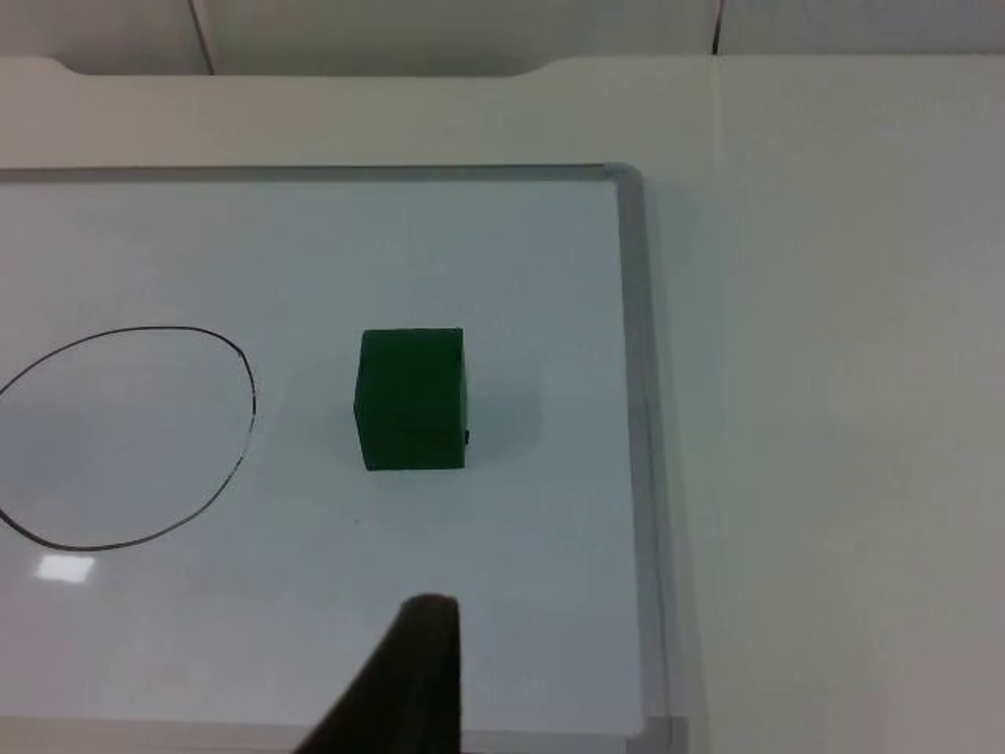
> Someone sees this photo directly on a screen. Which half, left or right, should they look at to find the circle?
Left.
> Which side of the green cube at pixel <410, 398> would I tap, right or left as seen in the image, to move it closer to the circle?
Right.
